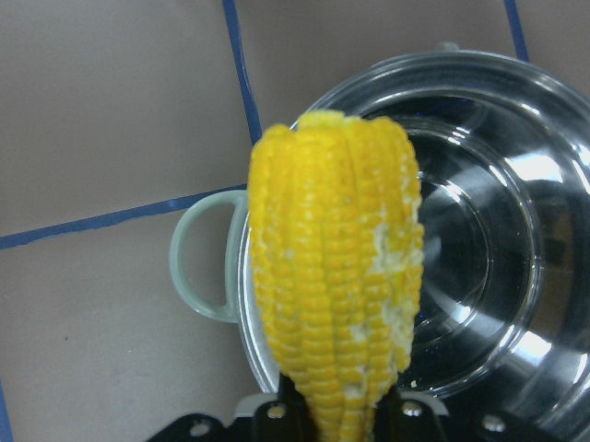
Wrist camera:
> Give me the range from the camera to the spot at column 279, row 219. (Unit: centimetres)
10.6
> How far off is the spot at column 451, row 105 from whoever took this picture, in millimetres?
260
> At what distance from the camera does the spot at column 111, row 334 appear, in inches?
13.9
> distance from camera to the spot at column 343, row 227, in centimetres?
10.4
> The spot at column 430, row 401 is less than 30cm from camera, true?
yes
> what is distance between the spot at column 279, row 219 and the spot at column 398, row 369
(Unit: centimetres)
5.4
